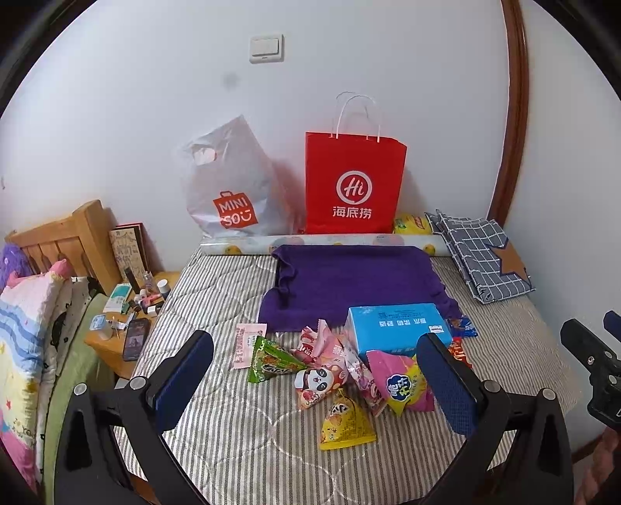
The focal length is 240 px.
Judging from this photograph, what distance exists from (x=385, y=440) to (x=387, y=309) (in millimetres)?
200

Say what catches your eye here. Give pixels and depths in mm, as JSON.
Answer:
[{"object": "green packet", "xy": [272, 359], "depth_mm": 287}, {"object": "panda packet", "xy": [316, 385], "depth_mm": 276}, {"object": "blue tissue box", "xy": [400, 328], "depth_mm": 329}, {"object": "red paper bag", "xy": [353, 185], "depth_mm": 538}, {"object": "pink-and-yellow bag", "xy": [402, 383], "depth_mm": 255}, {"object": "yellow packet", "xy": [346, 424], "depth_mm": 238}]

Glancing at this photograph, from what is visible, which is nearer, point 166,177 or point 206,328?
point 206,328

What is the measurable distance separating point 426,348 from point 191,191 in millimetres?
559

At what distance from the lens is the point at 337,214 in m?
0.584

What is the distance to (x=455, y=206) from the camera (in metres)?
0.705

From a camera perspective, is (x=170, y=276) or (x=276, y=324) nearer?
(x=276, y=324)

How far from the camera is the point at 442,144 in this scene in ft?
1.920

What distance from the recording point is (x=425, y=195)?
683 mm

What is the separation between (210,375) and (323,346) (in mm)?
180

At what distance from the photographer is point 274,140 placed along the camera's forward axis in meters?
0.576

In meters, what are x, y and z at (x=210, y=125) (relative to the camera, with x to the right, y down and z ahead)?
(-0.287, -0.381, 0.531)

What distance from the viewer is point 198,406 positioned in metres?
0.268

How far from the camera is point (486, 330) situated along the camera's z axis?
38.9 cm

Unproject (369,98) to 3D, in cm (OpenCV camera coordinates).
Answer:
(14.5, -44.1, 51.5)

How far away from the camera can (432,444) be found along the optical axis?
22.8cm

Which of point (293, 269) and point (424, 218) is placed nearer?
point (293, 269)

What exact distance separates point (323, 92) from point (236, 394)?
679 mm
